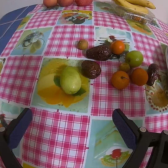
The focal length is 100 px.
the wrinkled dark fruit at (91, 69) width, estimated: 0.04 metres.
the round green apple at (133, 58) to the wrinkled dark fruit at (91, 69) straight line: 0.10 metres.
